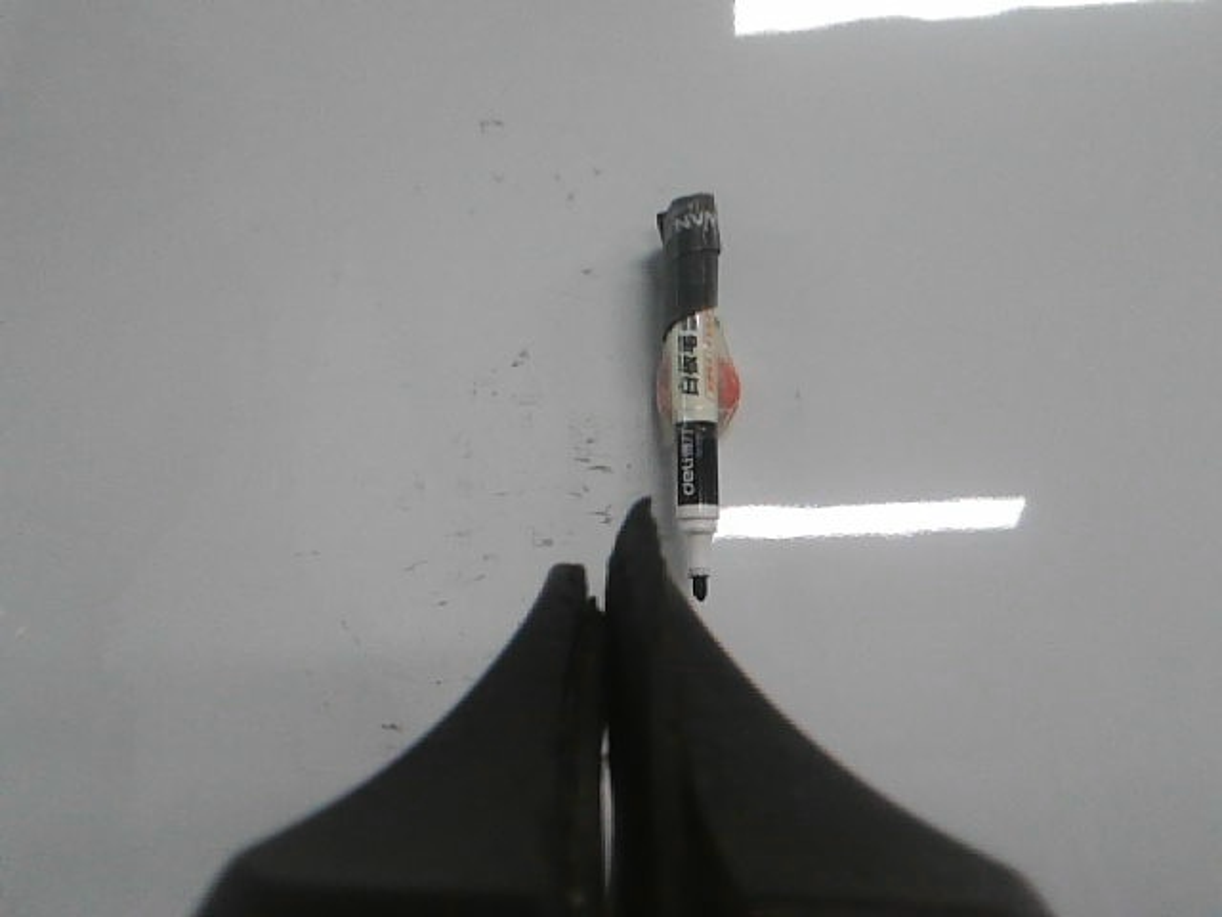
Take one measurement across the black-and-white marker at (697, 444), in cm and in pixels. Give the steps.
Physical size: about 13.6 cm
Opposite edges: (687, 197), (704, 594)
Apparent size = sqrt((704 - 687)^2 + (594 - 197)^2) = 397 px
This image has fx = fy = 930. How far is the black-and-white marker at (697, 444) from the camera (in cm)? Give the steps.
Depth = focal length * physical size / apparent size = 930 * 13.6 / 397 = 31.9 cm
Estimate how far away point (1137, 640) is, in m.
0.320
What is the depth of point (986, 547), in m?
0.327
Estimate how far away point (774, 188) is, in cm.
35.3
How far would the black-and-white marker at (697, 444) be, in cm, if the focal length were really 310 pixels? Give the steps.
Depth = focal length * physical size / apparent size = 310 * 13.6 / 397 = 10.6 cm
